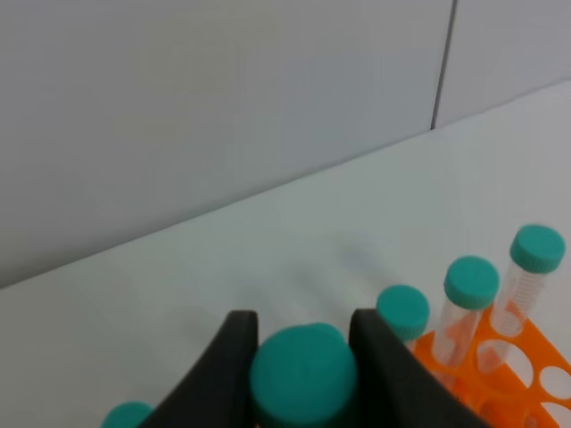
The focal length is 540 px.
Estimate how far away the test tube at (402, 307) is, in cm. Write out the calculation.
True span ≈ 2.2 cm
Endpoints: (386, 289), (423, 330)
Span in pixels = sqrt((423 - 386)^2 + (330 - 289)^2) = 55 px
Distance = focal length * true span / span in pixels = 540 * 2.2 / 55 = 21.6 cm
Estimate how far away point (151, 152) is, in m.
0.409
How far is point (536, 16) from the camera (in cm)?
51.3
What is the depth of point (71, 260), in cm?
44.0
